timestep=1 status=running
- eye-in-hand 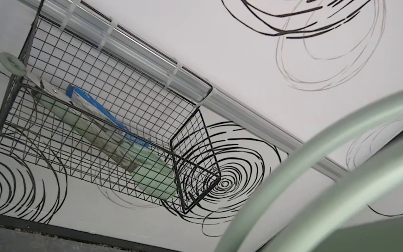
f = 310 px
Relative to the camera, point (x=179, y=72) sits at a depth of 492 mm.
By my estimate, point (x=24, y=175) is 587 mm from the camera.
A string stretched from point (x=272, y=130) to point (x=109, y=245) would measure 453 mm.
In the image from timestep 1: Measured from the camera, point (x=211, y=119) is 616 mm away.
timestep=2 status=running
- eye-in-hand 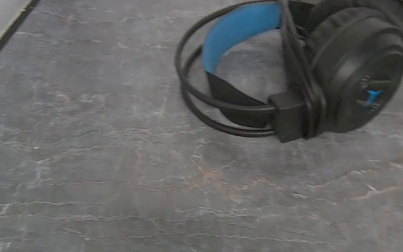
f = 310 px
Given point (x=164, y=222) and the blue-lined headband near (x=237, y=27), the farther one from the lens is the blue-lined headband near (x=237, y=27).
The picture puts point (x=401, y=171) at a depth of 292 mm.
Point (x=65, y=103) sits 324 mm from the camera.
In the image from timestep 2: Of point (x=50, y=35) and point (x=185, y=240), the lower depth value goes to point (x=185, y=240).
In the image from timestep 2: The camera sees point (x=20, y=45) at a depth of 372 mm.
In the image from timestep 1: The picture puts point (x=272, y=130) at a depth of 619 mm.
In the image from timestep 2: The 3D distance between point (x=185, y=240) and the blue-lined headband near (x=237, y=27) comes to 222 mm.
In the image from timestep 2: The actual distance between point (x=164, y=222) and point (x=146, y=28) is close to 240 mm.
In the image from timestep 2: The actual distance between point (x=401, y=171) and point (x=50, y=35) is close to 407 mm.
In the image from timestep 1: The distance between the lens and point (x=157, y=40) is 491 mm.
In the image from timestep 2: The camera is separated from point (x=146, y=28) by 400 mm.
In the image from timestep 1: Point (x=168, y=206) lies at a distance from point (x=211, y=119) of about 247 mm.
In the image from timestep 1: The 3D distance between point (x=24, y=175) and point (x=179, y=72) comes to 360 mm.
